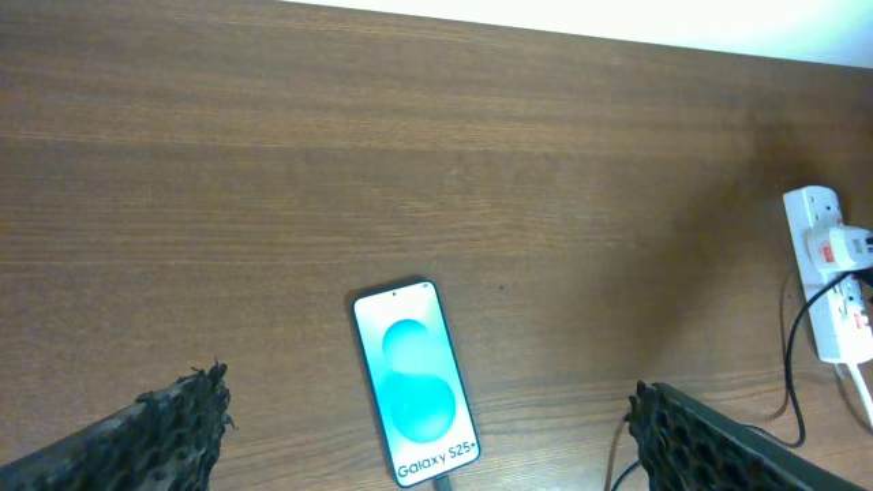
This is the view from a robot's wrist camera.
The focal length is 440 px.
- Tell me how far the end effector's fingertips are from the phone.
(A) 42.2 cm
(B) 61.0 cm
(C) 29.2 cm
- (C)
